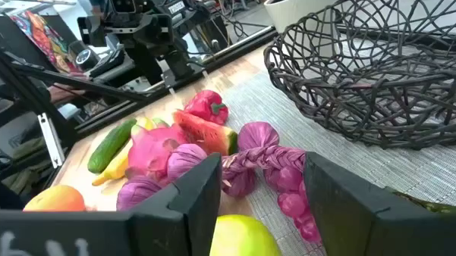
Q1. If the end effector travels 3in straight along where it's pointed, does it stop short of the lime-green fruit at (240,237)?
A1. No

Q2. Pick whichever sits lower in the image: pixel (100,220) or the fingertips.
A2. Pixel (100,220)

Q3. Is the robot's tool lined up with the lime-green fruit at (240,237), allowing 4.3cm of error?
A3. No

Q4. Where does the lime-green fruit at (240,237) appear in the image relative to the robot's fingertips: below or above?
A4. Below

